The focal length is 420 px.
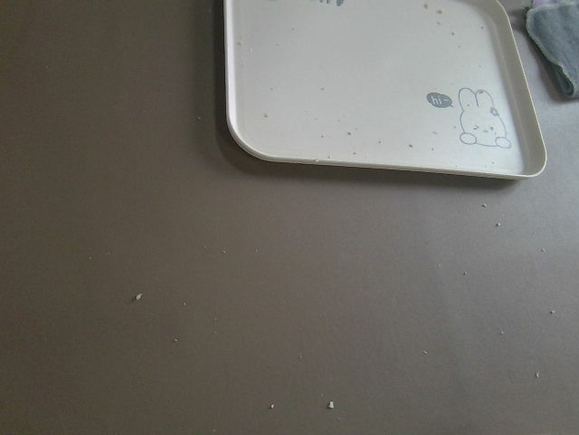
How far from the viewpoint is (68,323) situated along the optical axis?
24.4 centimetres

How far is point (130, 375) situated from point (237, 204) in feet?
0.420

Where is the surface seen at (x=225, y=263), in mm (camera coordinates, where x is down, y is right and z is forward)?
(29, -43, 284)

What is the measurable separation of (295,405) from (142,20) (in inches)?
11.82

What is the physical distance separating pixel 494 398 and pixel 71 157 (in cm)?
34.7

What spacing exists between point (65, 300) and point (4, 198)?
73mm

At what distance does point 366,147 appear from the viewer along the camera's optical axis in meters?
0.349

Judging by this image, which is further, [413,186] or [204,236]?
[413,186]

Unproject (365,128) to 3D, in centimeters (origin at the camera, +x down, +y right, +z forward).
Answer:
(-7.7, 6.3, 35.5)

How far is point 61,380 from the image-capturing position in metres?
0.234

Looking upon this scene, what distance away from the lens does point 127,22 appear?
1.041ft

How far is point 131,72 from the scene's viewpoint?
1.002ft

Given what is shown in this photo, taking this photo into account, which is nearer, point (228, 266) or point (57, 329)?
point (57, 329)

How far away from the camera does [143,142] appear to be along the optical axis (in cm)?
29.2

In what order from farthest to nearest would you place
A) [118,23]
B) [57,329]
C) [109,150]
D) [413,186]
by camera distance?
[413,186] → [118,23] → [109,150] → [57,329]

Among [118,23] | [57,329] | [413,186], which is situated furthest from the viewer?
[413,186]

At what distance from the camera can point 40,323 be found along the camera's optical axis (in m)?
0.240

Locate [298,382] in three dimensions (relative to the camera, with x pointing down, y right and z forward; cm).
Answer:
(10.6, 0.6, 27.5)

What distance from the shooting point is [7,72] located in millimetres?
278

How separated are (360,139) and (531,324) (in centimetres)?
21.0

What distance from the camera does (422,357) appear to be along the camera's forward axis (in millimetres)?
308

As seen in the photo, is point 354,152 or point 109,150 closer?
point 109,150

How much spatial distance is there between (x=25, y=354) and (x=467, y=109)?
40.1 cm
